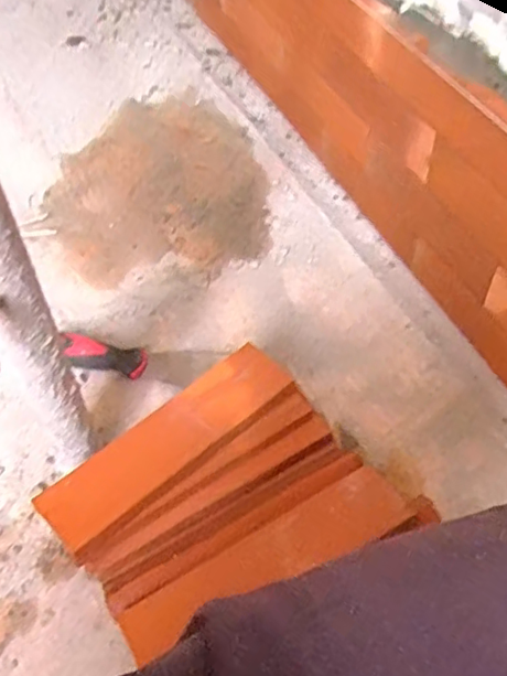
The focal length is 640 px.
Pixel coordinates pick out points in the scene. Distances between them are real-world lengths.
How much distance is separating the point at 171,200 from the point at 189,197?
0.023 metres

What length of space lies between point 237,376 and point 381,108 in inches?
13.07

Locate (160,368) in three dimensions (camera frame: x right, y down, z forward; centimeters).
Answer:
(-9.7, 3.2, 67.6)

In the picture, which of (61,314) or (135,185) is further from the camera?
(135,185)

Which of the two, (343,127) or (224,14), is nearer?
(343,127)

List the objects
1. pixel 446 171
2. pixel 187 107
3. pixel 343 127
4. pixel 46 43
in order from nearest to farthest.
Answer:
pixel 446 171 → pixel 343 127 → pixel 187 107 → pixel 46 43

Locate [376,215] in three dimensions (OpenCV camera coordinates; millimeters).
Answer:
(149, -149, 779)

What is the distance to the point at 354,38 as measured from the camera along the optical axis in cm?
67.4

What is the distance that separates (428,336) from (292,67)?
46.3 cm

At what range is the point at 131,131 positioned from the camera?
943mm

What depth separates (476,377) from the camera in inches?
25.67

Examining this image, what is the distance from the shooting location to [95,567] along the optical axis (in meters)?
0.512

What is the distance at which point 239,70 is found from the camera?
1044 mm

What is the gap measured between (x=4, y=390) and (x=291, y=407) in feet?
0.980

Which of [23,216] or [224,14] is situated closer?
[23,216]

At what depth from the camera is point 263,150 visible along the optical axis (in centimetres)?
88.8

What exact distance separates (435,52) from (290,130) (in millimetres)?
379

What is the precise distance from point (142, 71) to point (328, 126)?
1.224 ft

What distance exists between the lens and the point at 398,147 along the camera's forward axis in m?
0.679

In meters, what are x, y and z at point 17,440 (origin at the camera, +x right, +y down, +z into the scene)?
(-0.226, 0.098, 0.623)

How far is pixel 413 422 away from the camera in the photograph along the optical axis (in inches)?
24.14

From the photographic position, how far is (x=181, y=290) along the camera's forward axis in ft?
2.402

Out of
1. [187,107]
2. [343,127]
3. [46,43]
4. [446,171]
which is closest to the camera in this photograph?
[446,171]
